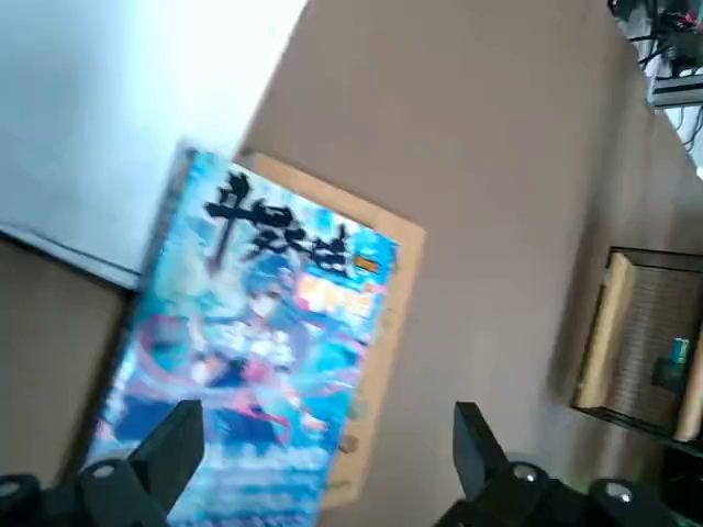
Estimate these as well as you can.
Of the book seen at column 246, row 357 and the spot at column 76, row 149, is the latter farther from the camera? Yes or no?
No
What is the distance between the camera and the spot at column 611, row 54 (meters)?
0.619 m
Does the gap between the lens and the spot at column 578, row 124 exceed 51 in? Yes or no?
No
